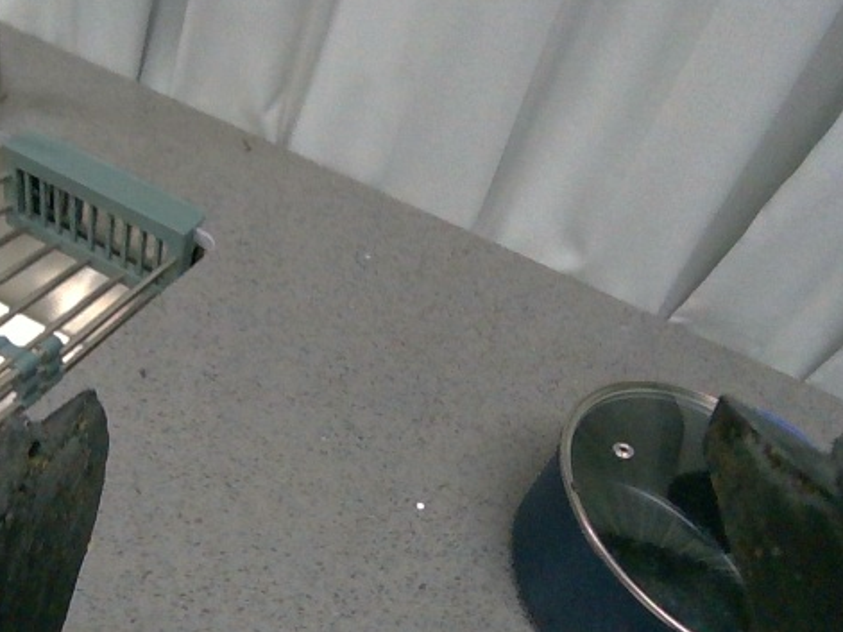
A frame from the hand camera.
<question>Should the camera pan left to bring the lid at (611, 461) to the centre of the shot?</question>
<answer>no</answer>
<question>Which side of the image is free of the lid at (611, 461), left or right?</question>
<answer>left</answer>
